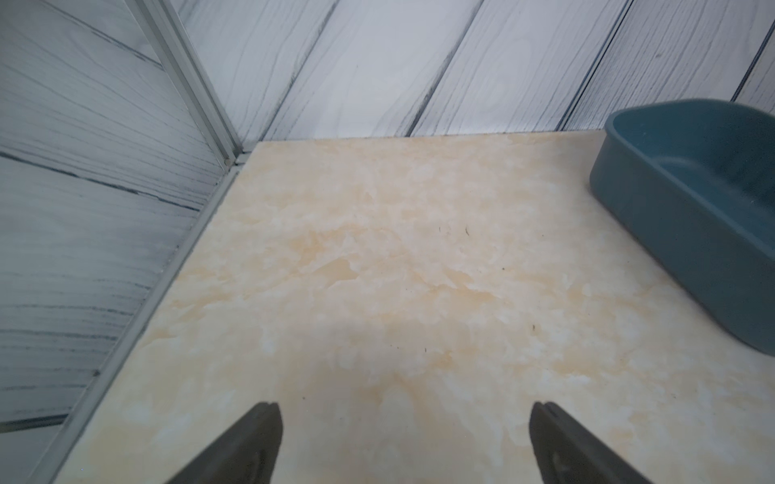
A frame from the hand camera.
my fingertips and the dark teal plastic storage box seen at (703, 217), less than 50 cm apart?
Yes.

